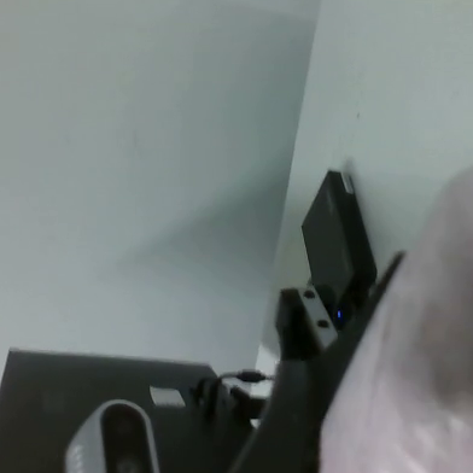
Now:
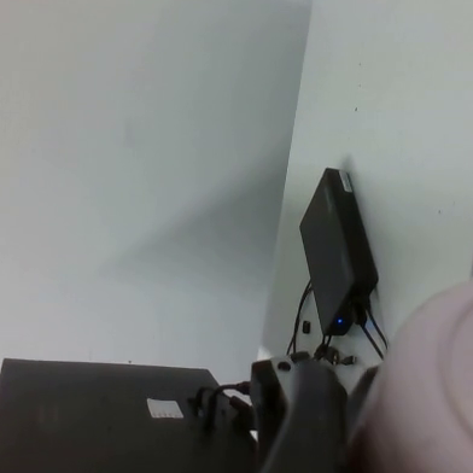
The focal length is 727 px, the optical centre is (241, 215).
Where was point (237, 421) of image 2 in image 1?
[237, 410]
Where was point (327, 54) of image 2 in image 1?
[331, 64]
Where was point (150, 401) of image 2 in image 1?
[152, 389]
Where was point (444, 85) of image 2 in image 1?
[443, 88]
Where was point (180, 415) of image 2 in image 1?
[182, 403]
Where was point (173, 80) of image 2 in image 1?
[180, 86]
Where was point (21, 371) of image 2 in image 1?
[25, 360]
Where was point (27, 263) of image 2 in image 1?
[33, 260]
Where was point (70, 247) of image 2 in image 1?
[76, 246]
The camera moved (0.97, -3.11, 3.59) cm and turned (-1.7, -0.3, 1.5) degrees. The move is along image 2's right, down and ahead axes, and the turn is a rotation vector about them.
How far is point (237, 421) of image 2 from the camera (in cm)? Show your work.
In image 1: (237, 410)
Lens distortion: small
With the camera's turn undone = (237, 410) rotated by (1.7, 0.3, -1.5) degrees = (246, 387)
Shift in y = 387 - 421 = -34 px
Pixels from centre = 387 - 215 = 172 px
Depth = (focal length * move down - pixels from centre * move ahead) / shift = (727 * (-3.11) - 172 * 3.59) / (-34) = (-2260.97 - 617.48) / (-34) = -2878.45 / (-34) = 84.7 cm
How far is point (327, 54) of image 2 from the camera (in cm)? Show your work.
In image 1: (331, 64)
Lens distortion: small
With the camera's turn undone = (331, 64) rotated by (1.7, 0.3, -1.5) degrees = (331, 39)
Shift in y = 39 - 54 = -15 px
Pixels from centre = 39 - 215 = -176 px
Depth = (focal length * move down - pixels from centre * move ahead) / shift = (727 * (-3.11) - (-176) * 3.59) / (-15) = (-2260.97 - (-631.84)) / (-15) = -1629.13 / (-15) = 108.6 cm
